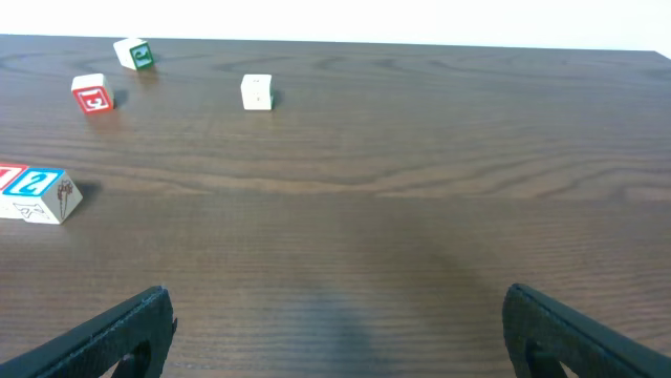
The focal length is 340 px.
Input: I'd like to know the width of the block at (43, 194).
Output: 4.3 cm
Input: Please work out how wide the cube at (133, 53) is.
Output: 4.1 cm
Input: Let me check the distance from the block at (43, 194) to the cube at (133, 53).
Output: 27.6 cm
